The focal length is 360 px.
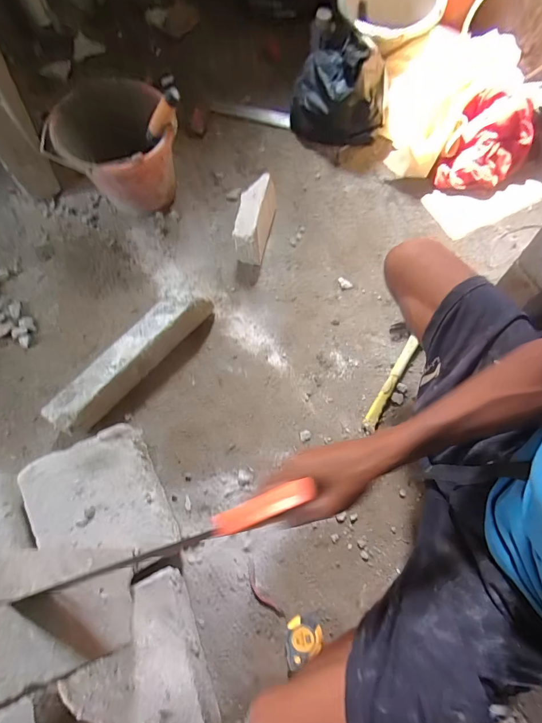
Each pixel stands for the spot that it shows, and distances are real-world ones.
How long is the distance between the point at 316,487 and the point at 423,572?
0.231 m

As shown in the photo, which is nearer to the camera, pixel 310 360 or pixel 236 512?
pixel 236 512

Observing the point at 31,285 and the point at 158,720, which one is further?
the point at 31,285

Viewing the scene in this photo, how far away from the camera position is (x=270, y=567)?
2.047 feet

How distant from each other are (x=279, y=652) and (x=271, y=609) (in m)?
0.069

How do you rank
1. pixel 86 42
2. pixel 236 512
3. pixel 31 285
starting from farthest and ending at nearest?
1. pixel 86 42
2. pixel 31 285
3. pixel 236 512

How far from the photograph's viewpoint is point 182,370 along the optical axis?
0.820 m

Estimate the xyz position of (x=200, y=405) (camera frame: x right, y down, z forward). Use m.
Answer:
(-0.140, 0.102, 0.780)

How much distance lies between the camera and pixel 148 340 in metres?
0.765

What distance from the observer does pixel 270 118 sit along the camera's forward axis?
1134 millimetres

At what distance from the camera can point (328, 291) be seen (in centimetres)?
88.1

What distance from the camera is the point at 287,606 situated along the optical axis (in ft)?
1.946

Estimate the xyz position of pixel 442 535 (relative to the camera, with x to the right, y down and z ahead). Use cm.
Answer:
(23.9, 24.1, 44.7)

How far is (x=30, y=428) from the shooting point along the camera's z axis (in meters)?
0.786

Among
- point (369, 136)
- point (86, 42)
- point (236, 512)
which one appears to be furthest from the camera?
point (86, 42)

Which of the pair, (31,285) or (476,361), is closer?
(476,361)

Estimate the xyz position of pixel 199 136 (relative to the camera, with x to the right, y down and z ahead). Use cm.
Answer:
(-17.4, -57.7, 111.1)

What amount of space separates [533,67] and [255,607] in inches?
62.98

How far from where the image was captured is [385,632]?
0.359m

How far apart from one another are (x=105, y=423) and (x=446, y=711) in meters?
0.728

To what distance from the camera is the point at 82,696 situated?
51.7cm

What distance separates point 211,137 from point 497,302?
90.1 centimetres

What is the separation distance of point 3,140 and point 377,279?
868mm
